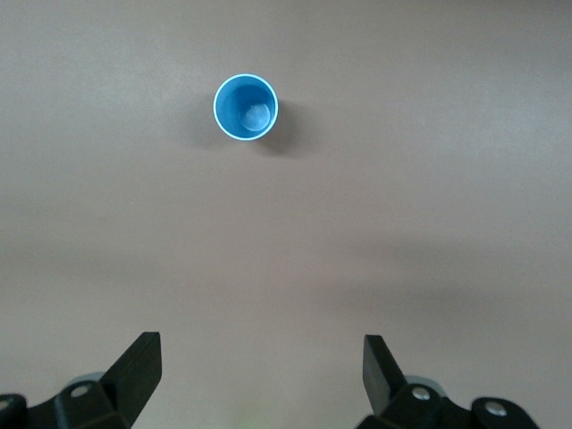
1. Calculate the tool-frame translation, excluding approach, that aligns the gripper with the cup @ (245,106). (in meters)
0.050 meters to the left; 0.180 meters up
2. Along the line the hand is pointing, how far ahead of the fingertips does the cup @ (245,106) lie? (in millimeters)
375 millimeters
